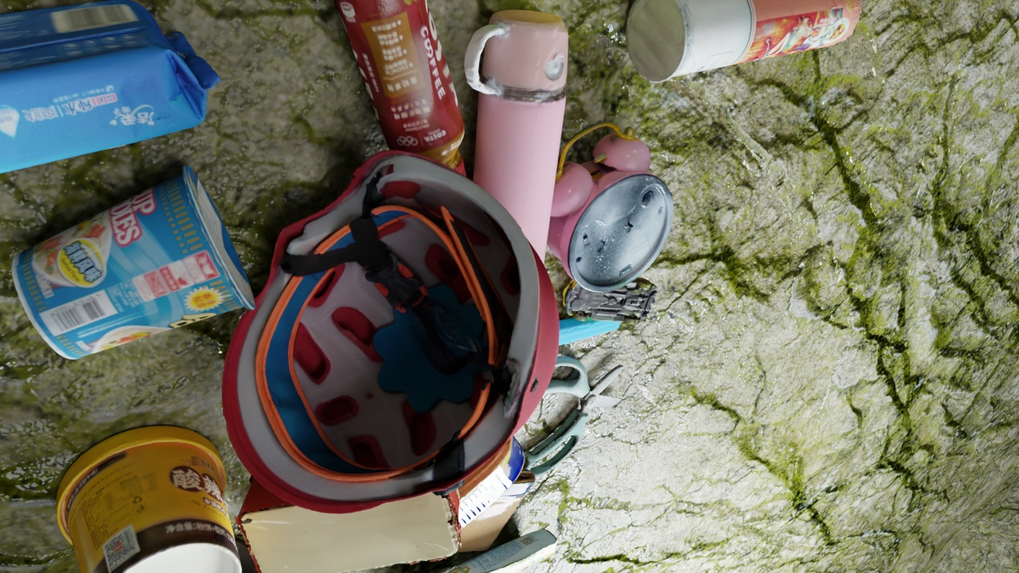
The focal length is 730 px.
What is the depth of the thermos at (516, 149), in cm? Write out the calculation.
Edges: (543, 12), (543, 260)
True size parallel to the image plane ≈ 19.0 cm
Apparent size = 260 - 12 = 248 px
Distance = focal length * true size / apparent size = 730 * 19.0 / 248 = 55.9 cm
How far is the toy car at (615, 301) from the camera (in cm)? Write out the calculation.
Edges: (563, 304), (655, 297)
True size parallel to the image plane ≈ 9.3 cm
Apparent size = sqrt((655 - 563)^2 + (304 - 297)^2) = 92 px
Distance = focal length * true size / apparent size = 730 * 9.3 / 92 = 73.8 cm
